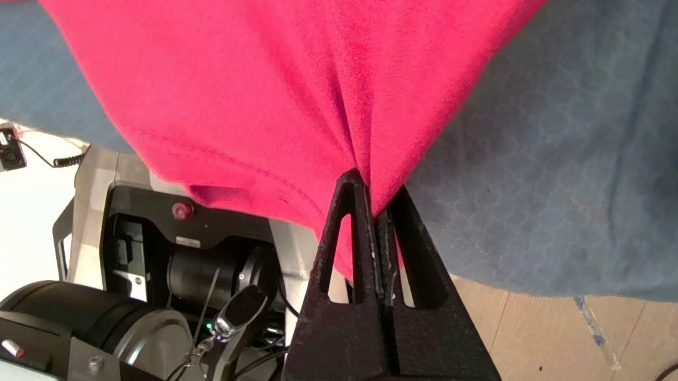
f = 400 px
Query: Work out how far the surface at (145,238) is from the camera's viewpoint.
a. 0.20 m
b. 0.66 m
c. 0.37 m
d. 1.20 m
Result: b
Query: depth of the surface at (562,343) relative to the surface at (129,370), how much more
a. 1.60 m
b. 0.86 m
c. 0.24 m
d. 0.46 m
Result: d
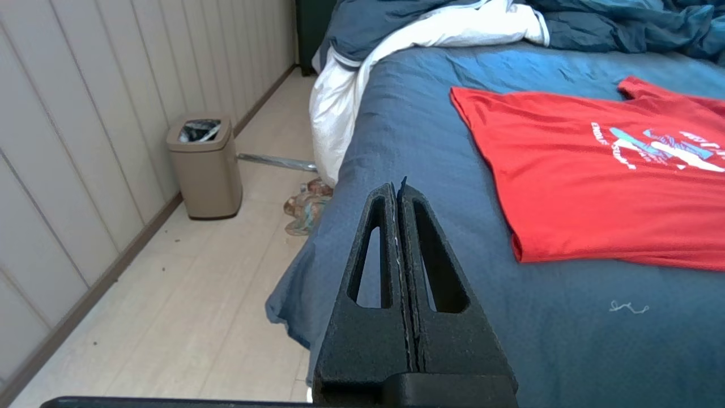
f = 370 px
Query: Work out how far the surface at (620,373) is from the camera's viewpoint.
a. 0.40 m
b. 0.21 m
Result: a
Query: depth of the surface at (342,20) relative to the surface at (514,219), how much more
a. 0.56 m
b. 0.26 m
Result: a
